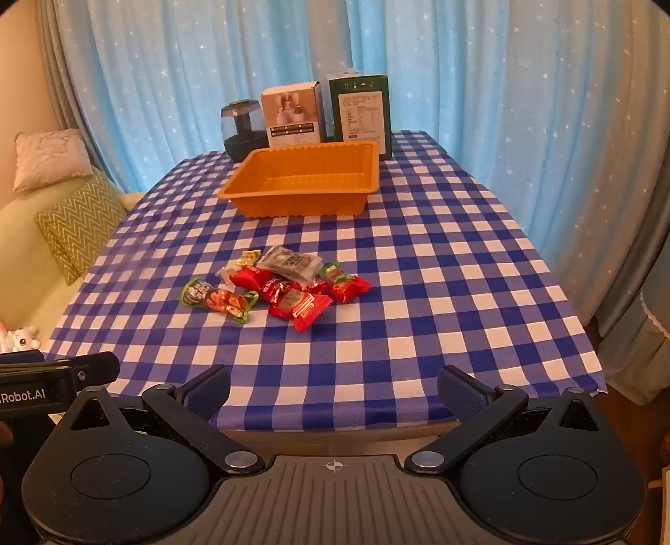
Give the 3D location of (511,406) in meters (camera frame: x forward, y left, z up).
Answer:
(0.070, -0.047, -0.035)

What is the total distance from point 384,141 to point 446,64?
439mm

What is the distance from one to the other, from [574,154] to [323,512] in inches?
48.18

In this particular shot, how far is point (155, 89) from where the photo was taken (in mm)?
987

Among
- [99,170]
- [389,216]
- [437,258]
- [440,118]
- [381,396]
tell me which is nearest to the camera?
[381,396]

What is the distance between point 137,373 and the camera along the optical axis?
32.9 centimetres

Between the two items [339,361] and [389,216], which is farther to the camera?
[389,216]

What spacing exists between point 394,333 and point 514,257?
0.756 ft

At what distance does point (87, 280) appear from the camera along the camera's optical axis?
490mm

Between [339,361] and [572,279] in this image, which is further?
[572,279]

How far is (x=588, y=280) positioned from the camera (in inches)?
41.31

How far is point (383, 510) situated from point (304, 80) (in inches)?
46.20

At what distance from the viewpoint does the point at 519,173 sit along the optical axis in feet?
2.97

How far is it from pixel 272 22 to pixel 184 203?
691 millimetres

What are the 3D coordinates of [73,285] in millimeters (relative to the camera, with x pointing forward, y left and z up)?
(1046, 1136, -38)

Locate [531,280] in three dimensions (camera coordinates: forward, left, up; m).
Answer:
(0.380, -0.271, -0.007)

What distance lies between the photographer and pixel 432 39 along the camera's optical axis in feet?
2.32

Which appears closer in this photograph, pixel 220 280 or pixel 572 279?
pixel 220 280

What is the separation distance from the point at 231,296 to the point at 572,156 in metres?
1.13

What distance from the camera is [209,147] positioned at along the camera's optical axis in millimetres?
1175

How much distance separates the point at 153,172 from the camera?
1320 millimetres

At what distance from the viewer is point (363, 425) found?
0.857 feet

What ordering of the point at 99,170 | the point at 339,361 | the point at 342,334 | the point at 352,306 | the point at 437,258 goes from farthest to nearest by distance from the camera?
the point at 99,170 → the point at 437,258 → the point at 352,306 → the point at 342,334 → the point at 339,361
